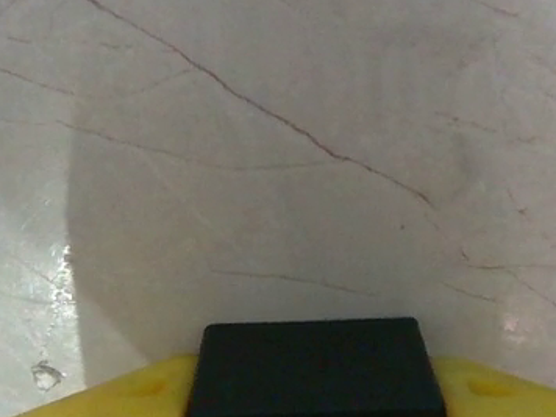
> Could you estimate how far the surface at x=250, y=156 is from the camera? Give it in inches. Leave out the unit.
3.2
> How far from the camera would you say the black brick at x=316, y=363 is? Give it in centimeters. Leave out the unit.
8.3
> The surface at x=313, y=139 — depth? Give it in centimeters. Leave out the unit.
8.1
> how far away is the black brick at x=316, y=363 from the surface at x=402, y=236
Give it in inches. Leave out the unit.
0.8
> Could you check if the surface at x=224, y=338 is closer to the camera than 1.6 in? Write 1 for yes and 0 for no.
0
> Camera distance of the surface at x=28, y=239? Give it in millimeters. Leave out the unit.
86
